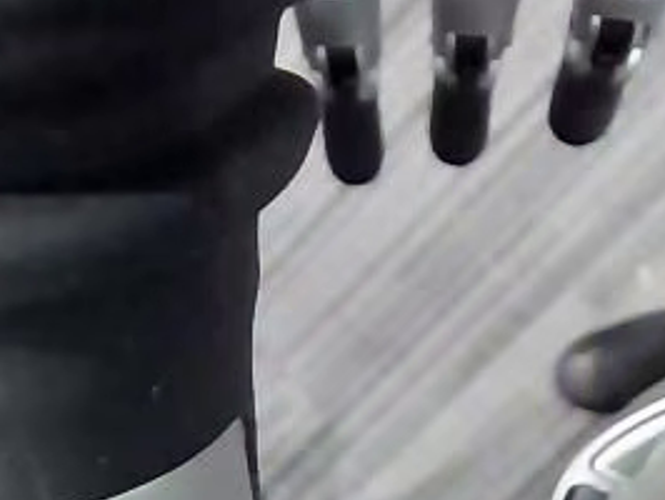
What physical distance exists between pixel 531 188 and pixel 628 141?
8.4cm

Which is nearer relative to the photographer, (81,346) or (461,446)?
(81,346)

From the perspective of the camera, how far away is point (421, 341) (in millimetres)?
639

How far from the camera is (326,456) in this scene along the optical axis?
0.677m

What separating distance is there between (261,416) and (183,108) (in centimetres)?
68.1

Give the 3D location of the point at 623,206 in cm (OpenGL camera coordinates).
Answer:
(22.7, 3.4, -56.3)

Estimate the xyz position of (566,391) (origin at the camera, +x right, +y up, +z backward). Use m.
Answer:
(0.186, -0.112, -0.574)

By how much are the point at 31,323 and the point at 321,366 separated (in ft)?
2.084

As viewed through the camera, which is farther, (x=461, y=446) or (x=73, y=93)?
(x=461, y=446)

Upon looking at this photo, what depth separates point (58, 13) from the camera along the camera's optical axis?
1.73 inches

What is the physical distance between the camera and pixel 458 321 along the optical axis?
0.623 metres

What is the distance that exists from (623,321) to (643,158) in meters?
0.126

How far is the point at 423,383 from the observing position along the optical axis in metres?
0.635

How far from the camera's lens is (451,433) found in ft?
2.035

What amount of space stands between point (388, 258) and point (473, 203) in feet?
0.294

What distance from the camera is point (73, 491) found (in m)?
0.066

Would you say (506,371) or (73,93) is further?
(506,371)

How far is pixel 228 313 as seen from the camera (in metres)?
0.067

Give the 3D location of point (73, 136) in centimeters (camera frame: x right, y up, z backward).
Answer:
(-1.6, 0.7, -5.0)

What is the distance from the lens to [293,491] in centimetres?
69.2

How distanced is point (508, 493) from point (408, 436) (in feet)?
0.320
